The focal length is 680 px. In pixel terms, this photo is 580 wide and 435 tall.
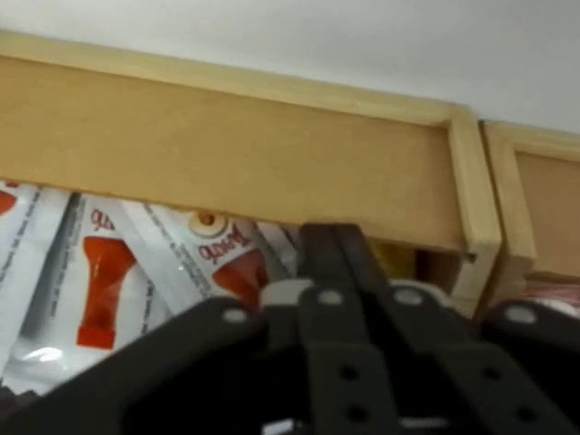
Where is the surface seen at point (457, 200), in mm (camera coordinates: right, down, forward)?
(43, -5, 185)

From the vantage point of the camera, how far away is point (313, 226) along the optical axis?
16.8 centimetres

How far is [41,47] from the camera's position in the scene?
0.183 meters

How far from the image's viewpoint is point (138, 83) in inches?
7.29

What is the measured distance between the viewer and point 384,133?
19.5cm

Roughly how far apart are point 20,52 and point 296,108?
0.079m

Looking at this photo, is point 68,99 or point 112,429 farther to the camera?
point 68,99

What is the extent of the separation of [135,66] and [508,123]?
0.110 m

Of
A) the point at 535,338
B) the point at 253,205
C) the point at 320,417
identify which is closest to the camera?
the point at 320,417

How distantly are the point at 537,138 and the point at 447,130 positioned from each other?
0.027 m

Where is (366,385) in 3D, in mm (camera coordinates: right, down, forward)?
(10, 24, 97)

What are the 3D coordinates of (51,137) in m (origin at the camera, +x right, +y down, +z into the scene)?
(-0.061, -0.021, 0.168)

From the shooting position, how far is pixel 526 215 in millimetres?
187

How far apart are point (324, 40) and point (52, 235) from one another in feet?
0.294

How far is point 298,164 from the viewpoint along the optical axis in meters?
0.180

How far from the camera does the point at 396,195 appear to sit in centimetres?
18.1

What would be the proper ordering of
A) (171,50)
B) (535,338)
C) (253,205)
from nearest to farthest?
1. (535,338)
2. (253,205)
3. (171,50)

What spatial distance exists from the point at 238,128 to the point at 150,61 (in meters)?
0.033

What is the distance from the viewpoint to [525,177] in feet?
0.660

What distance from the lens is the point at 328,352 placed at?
0.345 feet

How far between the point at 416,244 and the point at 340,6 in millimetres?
65

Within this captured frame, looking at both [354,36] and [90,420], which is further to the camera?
[354,36]

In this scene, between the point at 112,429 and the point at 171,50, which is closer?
the point at 112,429
